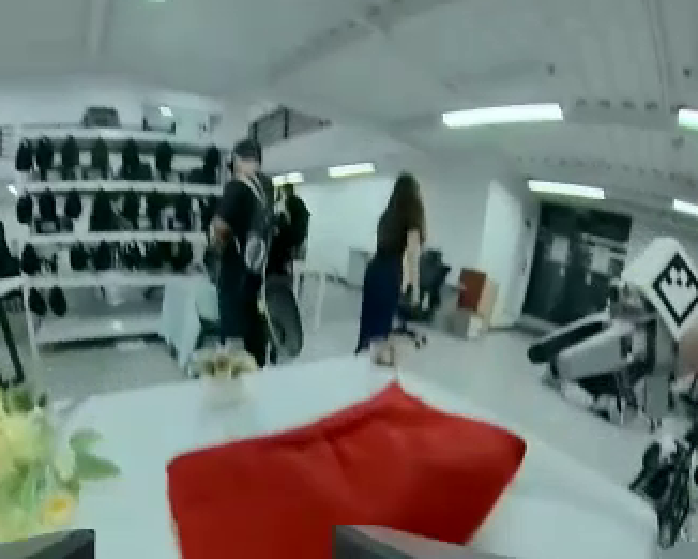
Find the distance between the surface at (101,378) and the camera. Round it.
It's about 68 inches away.
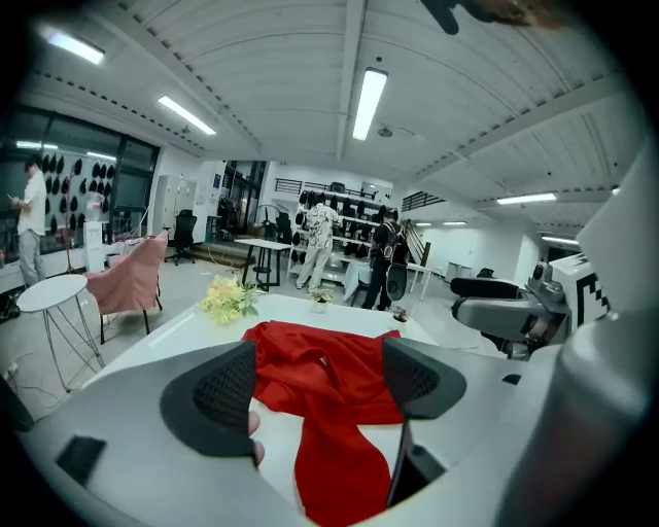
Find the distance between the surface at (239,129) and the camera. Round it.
It's about 83 inches away.
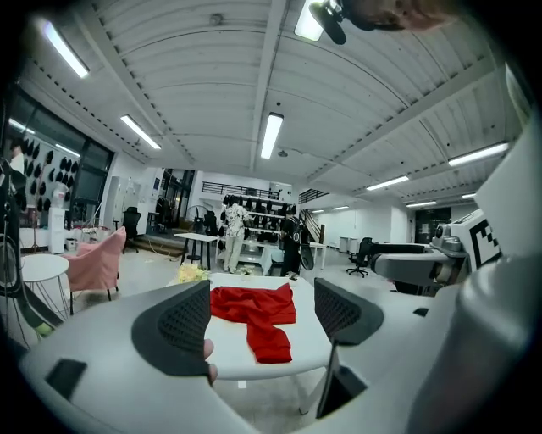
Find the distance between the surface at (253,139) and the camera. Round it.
It's about 86 inches away.
